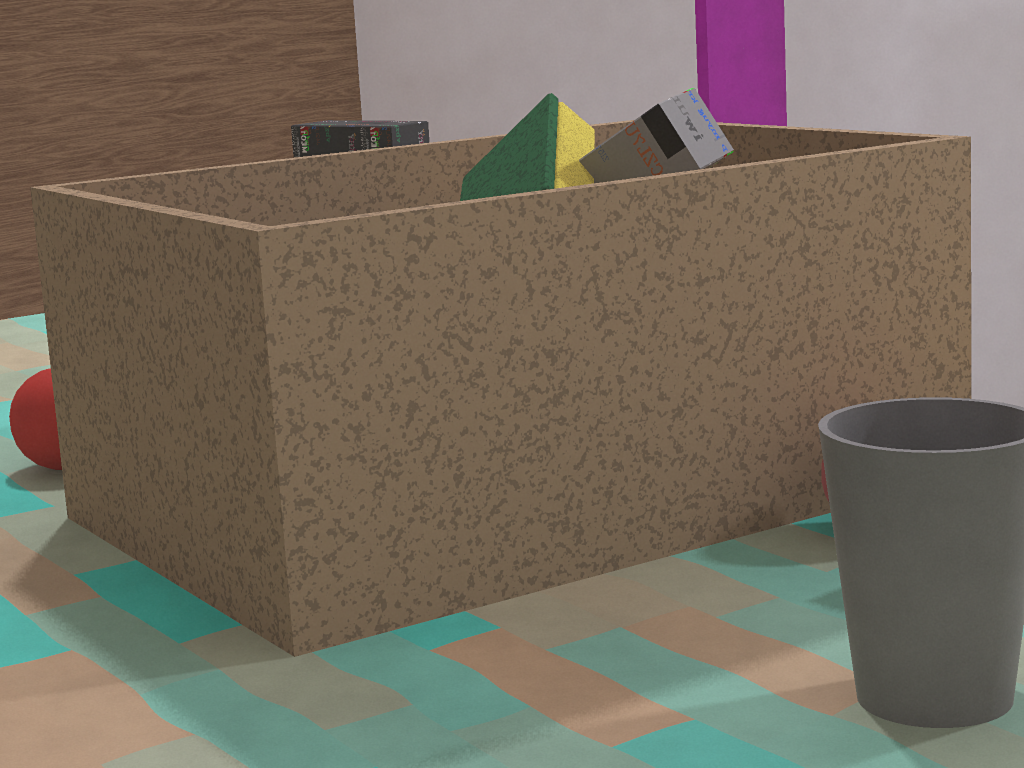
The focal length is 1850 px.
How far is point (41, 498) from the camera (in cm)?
98.6
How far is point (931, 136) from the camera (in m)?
0.904
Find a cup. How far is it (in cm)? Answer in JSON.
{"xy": [930, 554], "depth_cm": 61.0}
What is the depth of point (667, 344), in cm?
81.1
